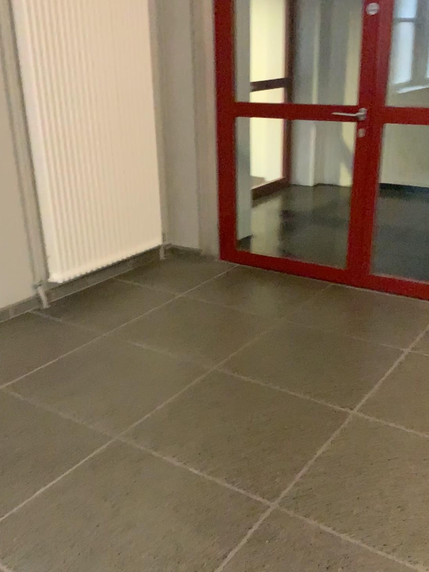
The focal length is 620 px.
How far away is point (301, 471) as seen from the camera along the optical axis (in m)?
2.24

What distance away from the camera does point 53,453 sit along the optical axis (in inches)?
93.5

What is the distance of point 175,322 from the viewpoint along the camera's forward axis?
351 cm

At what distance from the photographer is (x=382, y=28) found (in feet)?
11.4

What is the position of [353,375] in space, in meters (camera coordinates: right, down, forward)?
(0.65, 0.42, 2.89)

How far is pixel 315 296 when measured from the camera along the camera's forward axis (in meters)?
3.83

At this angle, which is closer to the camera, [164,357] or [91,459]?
[91,459]

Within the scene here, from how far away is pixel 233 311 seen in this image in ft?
12.0

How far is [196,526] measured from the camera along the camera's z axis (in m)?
1.99

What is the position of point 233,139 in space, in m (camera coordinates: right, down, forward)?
(0.14, -1.01, 4.29)

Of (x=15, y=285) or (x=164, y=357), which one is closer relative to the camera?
(x=164, y=357)

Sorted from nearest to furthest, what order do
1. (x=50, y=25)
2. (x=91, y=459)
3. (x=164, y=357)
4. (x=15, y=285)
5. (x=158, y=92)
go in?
(x=91, y=459) → (x=164, y=357) → (x=50, y=25) → (x=15, y=285) → (x=158, y=92)

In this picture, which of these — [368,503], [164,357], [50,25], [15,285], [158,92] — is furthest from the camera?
[158,92]

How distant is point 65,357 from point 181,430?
915 millimetres

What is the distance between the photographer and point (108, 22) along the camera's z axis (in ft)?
12.0

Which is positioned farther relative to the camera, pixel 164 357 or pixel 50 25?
pixel 50 25

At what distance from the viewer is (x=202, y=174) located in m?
4.40

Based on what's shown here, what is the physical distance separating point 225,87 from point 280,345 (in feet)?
6.06

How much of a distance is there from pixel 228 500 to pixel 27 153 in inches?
89.6

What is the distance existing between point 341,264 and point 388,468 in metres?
2.11

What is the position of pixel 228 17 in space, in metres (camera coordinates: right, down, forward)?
(0.09, -1.70, 3.94)

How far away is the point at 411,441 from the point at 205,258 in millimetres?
2428

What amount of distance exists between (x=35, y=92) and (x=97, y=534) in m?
2.37
